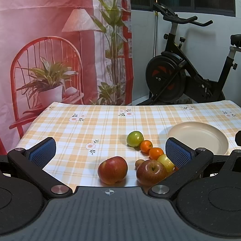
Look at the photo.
gripper aperture needed for the green fruit @ (134,139) (cm)? Round it. Answer: Around 4 centimeters.
between the red apple @ (113,170) and the green fruit @ (134,139) which is further from camera Answer: The green fruit.
In three-dimensional space, how far apart are the red apple @ (113,170) and the green fruit @ (134,139) (cm)? Round it. Answer: Around 14 centimeters.
